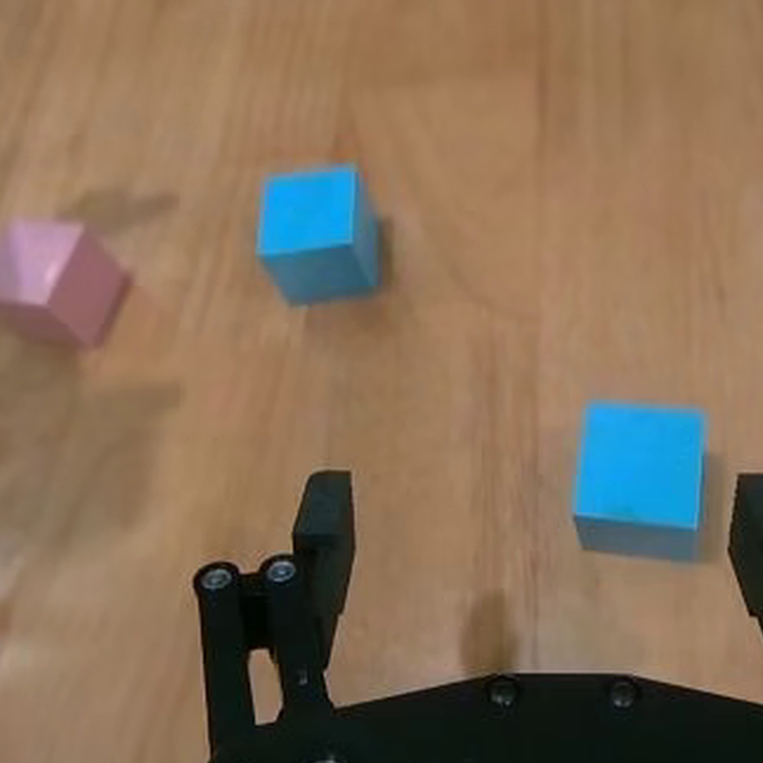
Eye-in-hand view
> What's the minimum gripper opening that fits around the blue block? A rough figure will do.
Close to 0.03 metres.
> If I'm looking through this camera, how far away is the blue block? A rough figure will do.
Its depth is about 0.22 metres.
